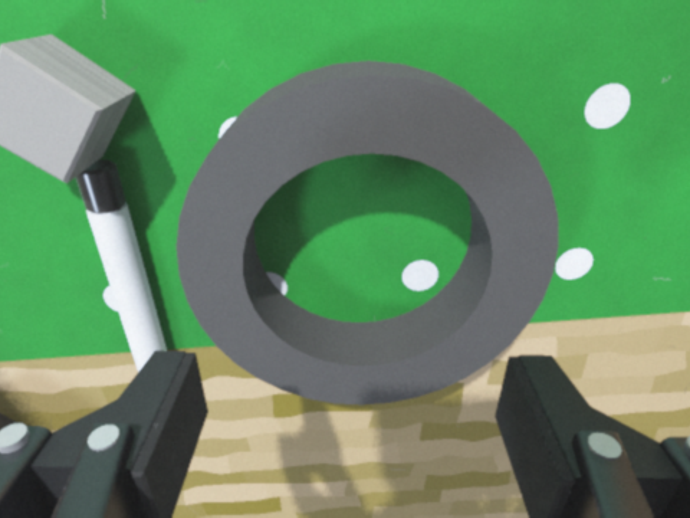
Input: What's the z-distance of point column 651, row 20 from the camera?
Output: roughly 130 mm
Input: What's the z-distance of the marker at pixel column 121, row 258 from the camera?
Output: roughly 151 mm
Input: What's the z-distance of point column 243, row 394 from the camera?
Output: roughly 202 mm
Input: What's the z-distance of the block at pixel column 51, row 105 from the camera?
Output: roughly 113 mm
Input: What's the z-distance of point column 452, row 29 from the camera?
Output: roughly 129 mm
